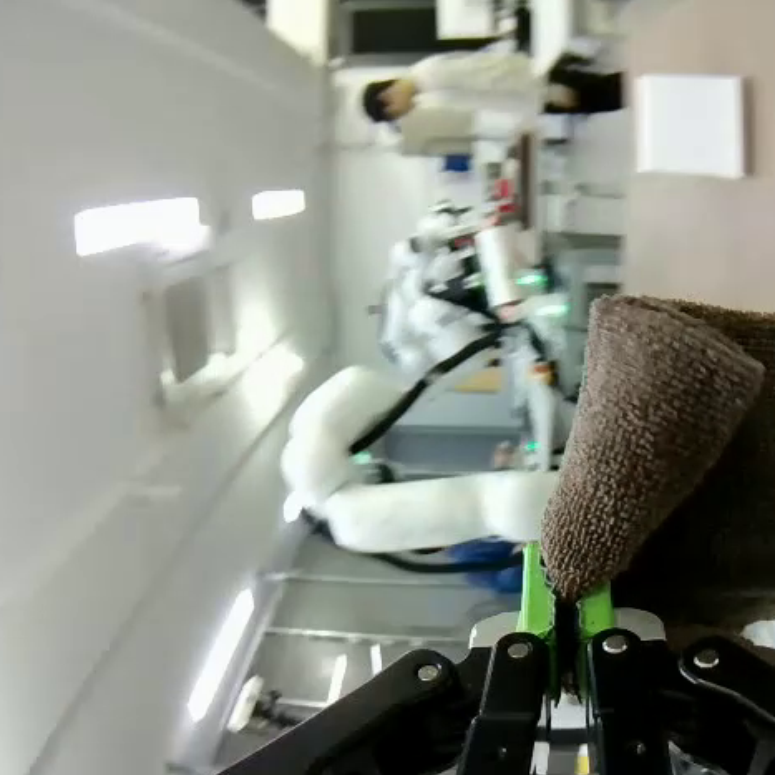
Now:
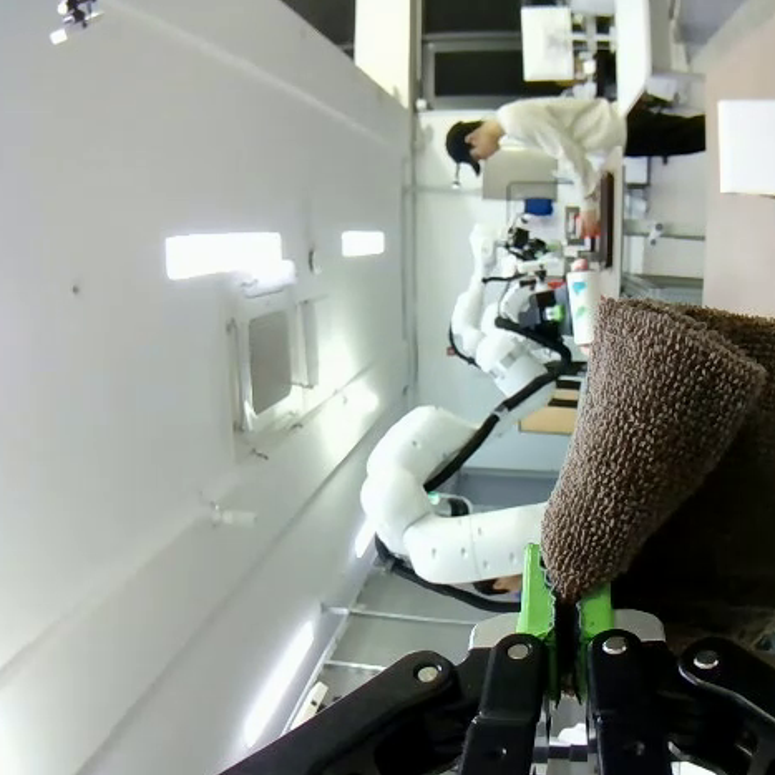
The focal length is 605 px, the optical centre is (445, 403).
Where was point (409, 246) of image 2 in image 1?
[324, 205]
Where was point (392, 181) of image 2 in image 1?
[308, 140]
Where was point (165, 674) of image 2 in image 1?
[105, 658]
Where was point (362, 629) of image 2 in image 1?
[300, 595]
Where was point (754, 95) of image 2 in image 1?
[679, 65]
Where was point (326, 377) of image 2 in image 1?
[246, 342]
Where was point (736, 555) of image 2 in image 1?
moved
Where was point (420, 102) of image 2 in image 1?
[336, 60]
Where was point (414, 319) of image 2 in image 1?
[332, 278]
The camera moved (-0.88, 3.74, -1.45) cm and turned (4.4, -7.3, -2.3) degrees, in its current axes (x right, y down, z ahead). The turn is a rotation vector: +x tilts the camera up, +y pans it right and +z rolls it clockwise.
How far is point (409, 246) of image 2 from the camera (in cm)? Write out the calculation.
Match in image 1: (324, 205)
Lens distortion: too large to triangulate
Estimated depth ≈ 577.0 cm
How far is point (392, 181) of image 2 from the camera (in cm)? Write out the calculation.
Match in image 1: (308, 140)
Lens distortion: too large to triangulate
Estimated depth ≈ 535.7 cm
